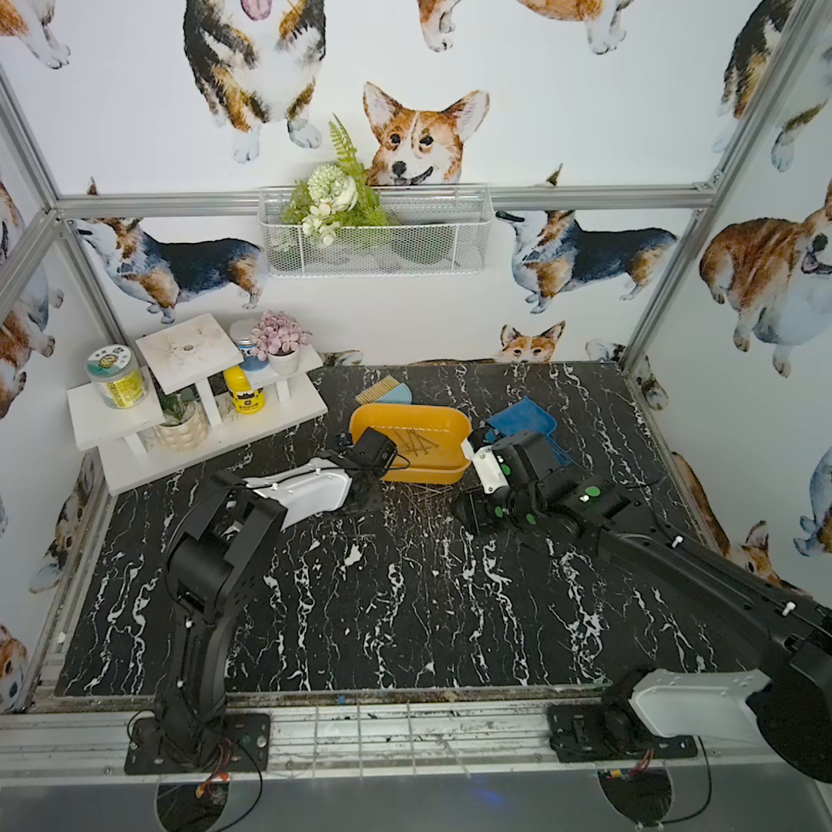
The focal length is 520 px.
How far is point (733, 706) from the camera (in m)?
0.506
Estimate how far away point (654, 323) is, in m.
1.159
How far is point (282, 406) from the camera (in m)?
1.152
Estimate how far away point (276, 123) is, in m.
0.862
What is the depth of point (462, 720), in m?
0.776
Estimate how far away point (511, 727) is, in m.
0.772
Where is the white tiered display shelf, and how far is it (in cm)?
(212, 402), 105.8 cm
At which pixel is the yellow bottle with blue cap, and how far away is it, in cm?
(248, 400), 109.6 cm
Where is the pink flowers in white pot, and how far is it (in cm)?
(276, 339), 93.1 cm
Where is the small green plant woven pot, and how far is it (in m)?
(184, 425), 1.028 m
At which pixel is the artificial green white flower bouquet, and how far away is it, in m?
(336, 193), 0.792 m
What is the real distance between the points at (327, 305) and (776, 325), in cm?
81.2
